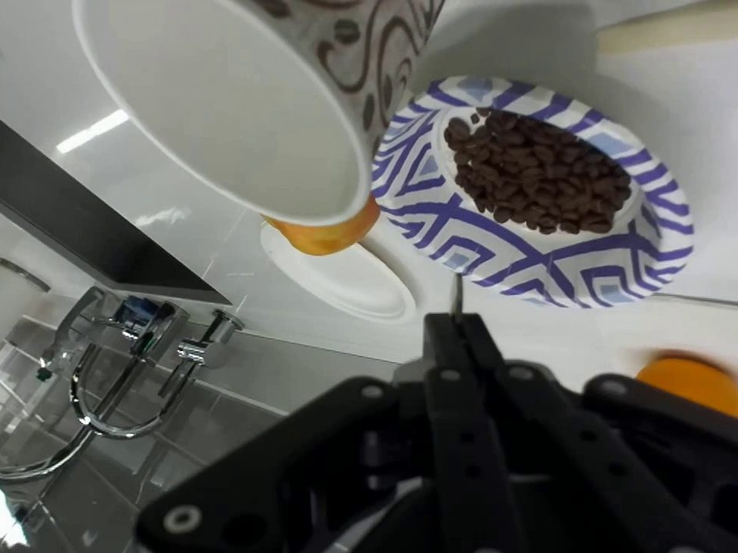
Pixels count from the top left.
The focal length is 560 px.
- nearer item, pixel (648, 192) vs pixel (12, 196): pixel (648, 192)
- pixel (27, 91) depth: 0.511 m
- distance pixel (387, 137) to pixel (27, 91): 0.429 m
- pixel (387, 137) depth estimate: 0.249 m
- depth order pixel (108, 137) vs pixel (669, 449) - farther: pixel (108, 137)
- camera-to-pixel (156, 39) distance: 0.157 m
